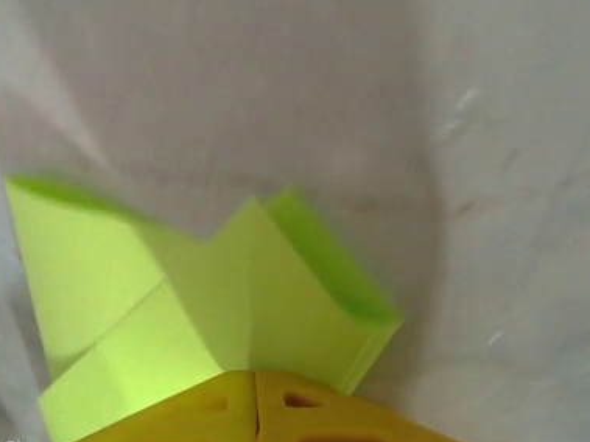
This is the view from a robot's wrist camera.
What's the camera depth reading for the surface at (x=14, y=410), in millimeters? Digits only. 166
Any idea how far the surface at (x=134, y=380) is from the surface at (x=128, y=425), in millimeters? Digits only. 45
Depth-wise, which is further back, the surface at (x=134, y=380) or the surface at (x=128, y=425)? surface at (x=134, y=380)
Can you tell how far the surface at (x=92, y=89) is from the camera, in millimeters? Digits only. 85
